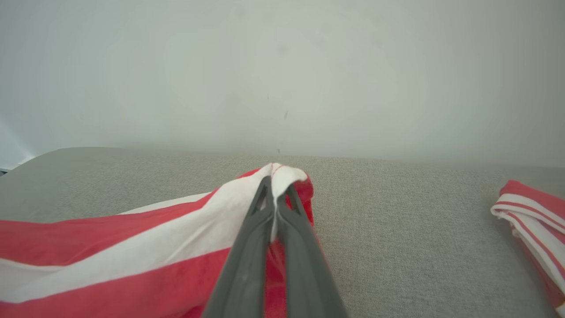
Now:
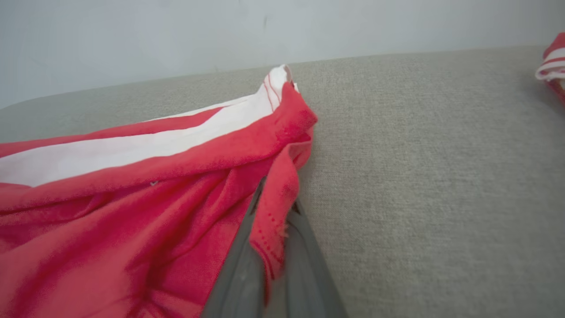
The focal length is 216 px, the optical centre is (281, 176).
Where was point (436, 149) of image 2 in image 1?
[406, 268]
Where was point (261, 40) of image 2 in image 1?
[282, 128]
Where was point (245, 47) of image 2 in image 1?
[268, 131]
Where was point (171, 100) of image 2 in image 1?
[206, 181]
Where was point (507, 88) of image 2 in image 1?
[471, 216]
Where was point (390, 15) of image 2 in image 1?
[390, 120]
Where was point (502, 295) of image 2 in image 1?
out of view
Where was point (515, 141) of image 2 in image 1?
[468, 268]
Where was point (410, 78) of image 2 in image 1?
[395, 194]
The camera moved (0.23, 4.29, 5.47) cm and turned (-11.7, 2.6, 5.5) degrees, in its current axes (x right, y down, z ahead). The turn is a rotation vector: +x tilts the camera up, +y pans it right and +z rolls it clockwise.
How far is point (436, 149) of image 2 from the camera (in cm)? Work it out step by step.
Same point in image 1: (406, 268)
Lens distortion: small
Without the rotation = (406, 268) rotated by (11.7, -2.6, -5.5) degrees = (392, 207)
Disparity in y = 207 - 149 = 58 px
Pixels from centre = 207 - 176 = 31 px
Depth = (focal length × move down - pixels from centre × move ahead) / disparity = (216 × 4.29 - 31 × 5.47) / 58 = (926.64 - 169.57) / 58 = 757.07 / 58 = 13.1 cm
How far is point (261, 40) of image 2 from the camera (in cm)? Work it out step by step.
Same point in image 1: (282, 128)
Lens distortion: small
Without the rotation = (282, 128) rotated by (11.7, -2.6, -5.5) degrees = (265, 79)
Disparity in y = 79 - 40 = 39 px
Pixels from centre = 79 - 176 = -97 px
Depth = (focal length × move down - pixels from centre × move ahead) / disparity = (216 × 4.29 - (-97) × 5.47) / 39 = (926.64 - (-530.59)) / 39 = 1457.23 / 39 = 37.4 cm
